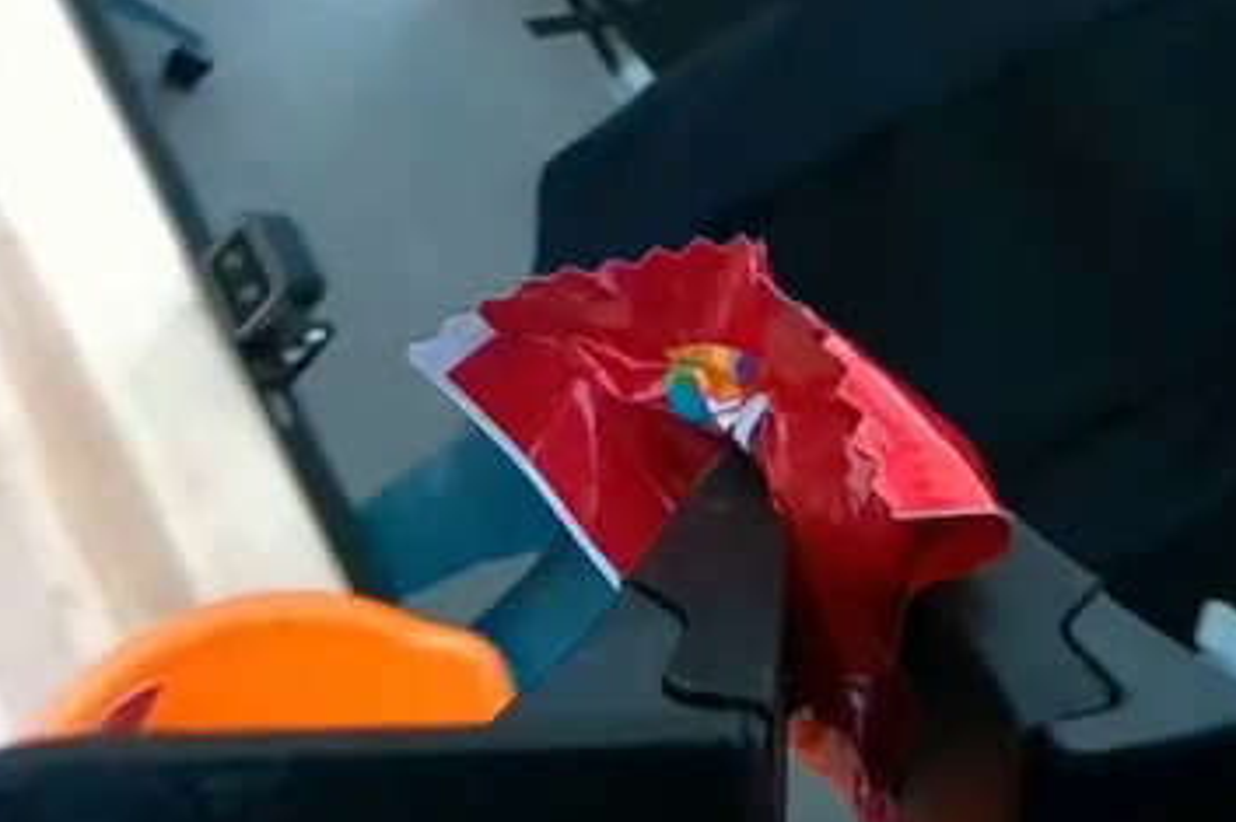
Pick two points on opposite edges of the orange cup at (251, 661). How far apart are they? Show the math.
Real size ≈ 11.4 cm
Opposite edges: (94, 665), (497, 656)
Apparent size = √((497 − 94)² + (665 − 656)²) = 403 px
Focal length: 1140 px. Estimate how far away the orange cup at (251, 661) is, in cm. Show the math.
Distance = focal length × real size ÷ apparent size = 1140 × 11.4 ÷ 403 = 32.2 cm
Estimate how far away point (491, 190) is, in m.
2.118
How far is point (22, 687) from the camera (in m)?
0.397
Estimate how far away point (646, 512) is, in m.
0.106
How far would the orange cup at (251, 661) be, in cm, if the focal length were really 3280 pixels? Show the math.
Distance = focal length × real size ÷ apparent size = 3280 × 11.4 ÷ 403 = 92.8 cm
